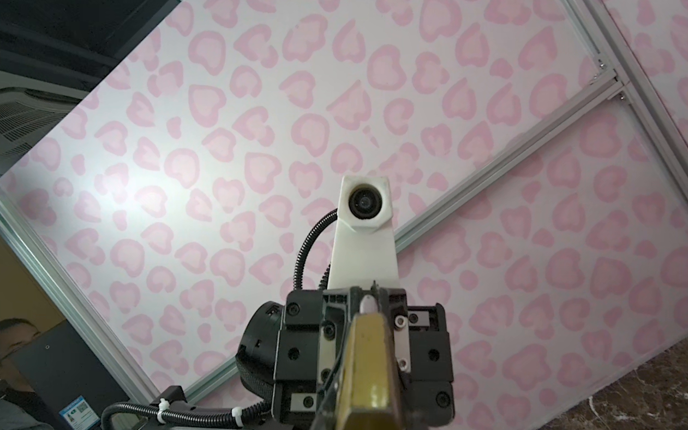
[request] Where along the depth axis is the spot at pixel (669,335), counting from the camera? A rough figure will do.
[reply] 62 cm
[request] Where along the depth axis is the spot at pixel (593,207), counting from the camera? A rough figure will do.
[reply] 62 cm
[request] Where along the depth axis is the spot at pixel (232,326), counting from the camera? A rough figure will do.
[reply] 74 cm
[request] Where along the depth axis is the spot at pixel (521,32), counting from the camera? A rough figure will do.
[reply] 61 cm
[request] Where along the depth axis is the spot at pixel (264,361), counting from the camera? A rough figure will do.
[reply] 28 cm
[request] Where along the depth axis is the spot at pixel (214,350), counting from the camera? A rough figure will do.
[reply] 75 cm
